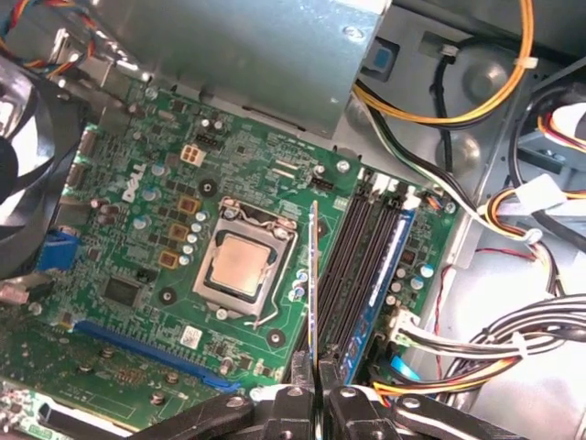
direction to move the motherboard at pixel (174, 256) to reach the black fan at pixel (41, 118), left or right: left
Horizontally in the image, the CPU socket is, relative to the black fan, to the right.
Along the image's vertical axis, the black fan is displaced from the CPU socket in this direction: up.
